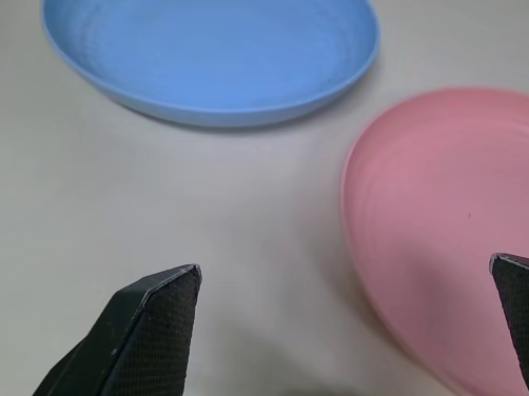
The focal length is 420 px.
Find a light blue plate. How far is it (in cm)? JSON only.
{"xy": [192, 62], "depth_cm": 25.0}
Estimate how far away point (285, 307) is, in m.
0.170
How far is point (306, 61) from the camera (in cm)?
26.4
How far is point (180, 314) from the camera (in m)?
0.087
